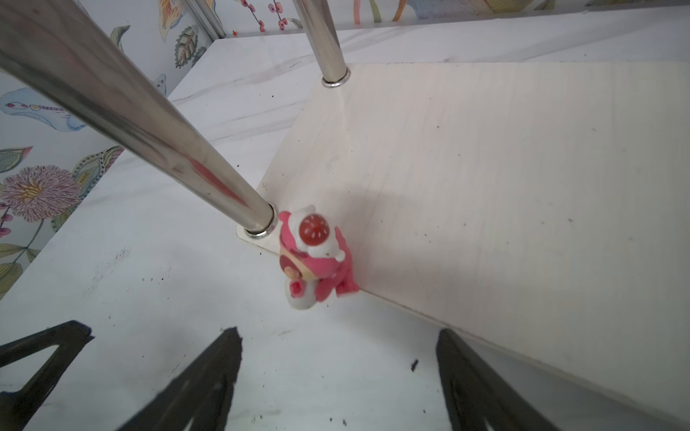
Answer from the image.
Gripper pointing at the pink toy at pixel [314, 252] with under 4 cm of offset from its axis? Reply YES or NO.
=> YES
